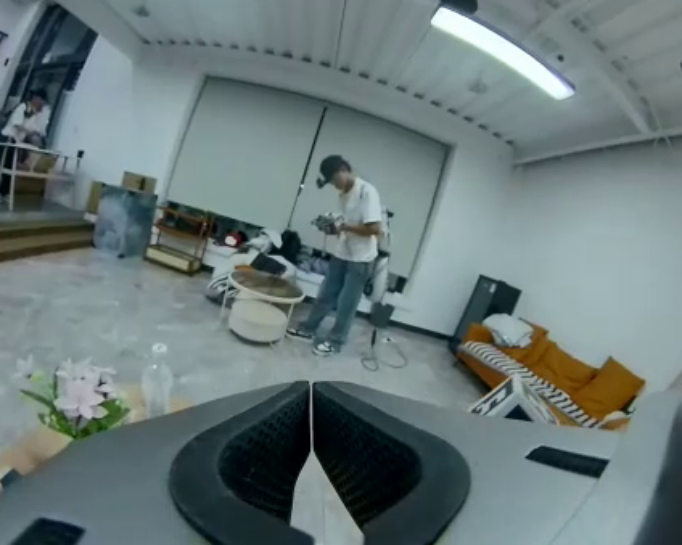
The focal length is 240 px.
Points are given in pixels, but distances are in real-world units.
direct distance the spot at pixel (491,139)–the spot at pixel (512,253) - 5 ft
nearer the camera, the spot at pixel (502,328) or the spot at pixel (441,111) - The spot at pixel (502,328)
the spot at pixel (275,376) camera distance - 5 ft
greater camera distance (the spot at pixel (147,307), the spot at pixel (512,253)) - The spot at pixel (512,253)
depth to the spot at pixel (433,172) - 10 ft
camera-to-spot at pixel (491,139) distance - 10 ft
